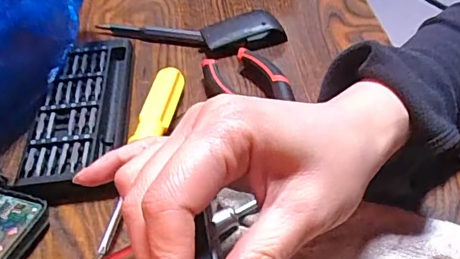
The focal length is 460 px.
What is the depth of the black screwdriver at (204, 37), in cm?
39.5
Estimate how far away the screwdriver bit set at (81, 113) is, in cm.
32.2
